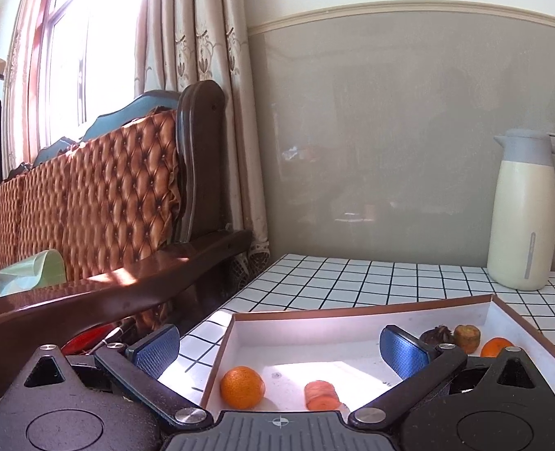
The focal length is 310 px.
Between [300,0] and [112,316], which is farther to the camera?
[300,0]

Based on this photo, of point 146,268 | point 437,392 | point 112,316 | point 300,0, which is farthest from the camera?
point 300,0

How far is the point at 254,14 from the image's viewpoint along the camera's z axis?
0.65 m

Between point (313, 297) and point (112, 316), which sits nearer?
point (112, 316)

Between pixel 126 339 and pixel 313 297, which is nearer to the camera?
pixel 313 297

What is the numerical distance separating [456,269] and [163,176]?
24.01 inches

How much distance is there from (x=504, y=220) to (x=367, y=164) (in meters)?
0.30

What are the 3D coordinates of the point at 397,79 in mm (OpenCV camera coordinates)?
(244, -307, 548)

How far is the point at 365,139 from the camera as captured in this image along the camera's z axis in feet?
1.99

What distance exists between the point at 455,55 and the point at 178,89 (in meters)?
0.63

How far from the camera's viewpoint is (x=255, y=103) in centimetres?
68.5

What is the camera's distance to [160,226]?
574 millimetres

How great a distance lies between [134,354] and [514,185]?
0.55 m

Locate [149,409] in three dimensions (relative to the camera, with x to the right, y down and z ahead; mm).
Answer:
(-31, 43, 59)

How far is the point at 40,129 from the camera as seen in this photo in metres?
1.38

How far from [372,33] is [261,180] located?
0.42 metres

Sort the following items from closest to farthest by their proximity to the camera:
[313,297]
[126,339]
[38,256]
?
1. [313,297]
2. [126,339]
3. [38,256]

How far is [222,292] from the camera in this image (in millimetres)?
623

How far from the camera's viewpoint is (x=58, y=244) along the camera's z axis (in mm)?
774

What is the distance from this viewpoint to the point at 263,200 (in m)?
0.70

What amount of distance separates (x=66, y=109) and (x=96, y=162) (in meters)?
1.02

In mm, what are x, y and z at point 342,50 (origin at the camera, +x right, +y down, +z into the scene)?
(138, -386, 579)

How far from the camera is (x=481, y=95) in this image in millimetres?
479
